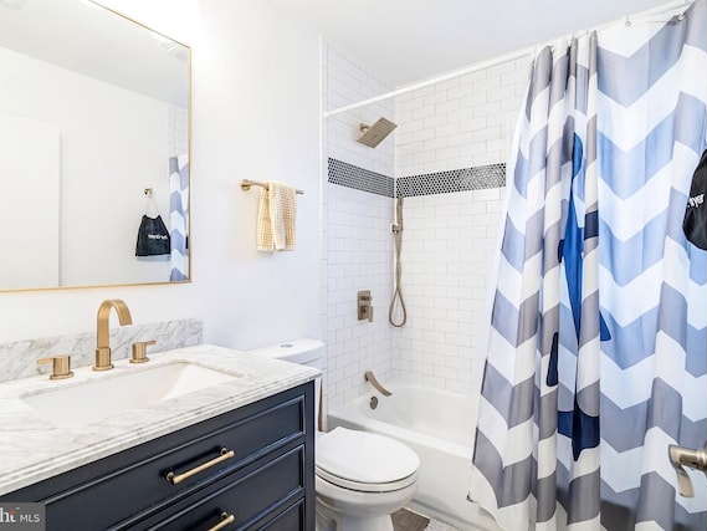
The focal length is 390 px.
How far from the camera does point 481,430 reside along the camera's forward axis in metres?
1.70

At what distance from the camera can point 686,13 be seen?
135 cm

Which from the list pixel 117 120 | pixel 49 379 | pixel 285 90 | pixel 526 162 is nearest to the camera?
pixel 49 379

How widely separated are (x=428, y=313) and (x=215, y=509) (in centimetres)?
211

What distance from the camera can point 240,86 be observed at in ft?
5.97

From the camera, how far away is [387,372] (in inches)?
116

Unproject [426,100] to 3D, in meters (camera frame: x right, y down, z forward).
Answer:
(0.54, -1.21, 2.85)

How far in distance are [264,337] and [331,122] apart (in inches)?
53.0

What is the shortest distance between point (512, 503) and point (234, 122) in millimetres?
2034

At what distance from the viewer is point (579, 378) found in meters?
1.48

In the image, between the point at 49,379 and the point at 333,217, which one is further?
the point at 333,217

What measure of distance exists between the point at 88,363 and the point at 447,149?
243cm

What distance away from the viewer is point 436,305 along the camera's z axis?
9.29 ft

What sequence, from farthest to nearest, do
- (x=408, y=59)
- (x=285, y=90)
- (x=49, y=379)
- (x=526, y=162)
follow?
(x=408, y=59) > (x=285, y=90) > (x=526, y=162) > (x=49, y=379)

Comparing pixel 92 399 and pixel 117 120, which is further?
pixel 117 120

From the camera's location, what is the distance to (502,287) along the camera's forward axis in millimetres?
1666

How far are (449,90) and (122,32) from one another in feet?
6.70

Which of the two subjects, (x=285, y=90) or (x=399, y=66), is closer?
(x=285, y=90)

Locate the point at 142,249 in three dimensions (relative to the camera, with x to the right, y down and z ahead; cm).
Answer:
(-79, -6, 147)

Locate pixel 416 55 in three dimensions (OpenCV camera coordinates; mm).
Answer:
(409, -1351, 2496)

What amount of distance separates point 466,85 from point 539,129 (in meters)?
1.25

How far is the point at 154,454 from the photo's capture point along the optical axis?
0.86 metres

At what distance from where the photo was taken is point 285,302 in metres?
2.06
